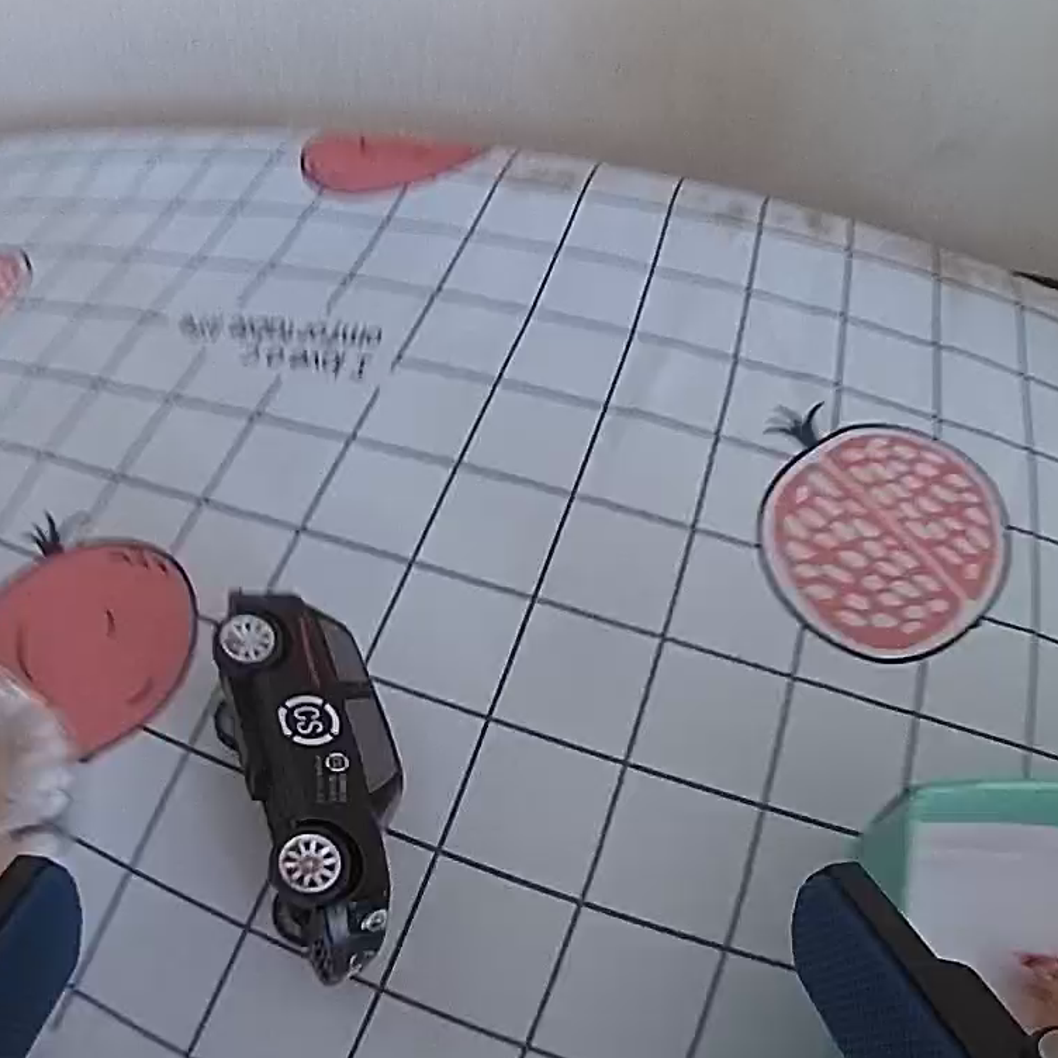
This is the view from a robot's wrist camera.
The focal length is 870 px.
Would shoving the black toy car @ x=310, y=771 rightward bring it closer to the middle of the picture? Answer: yes
Of the two sideways gaps around the black toy car @ x=310, y=771, is the gap to the left border the smaller one? Answer: yes
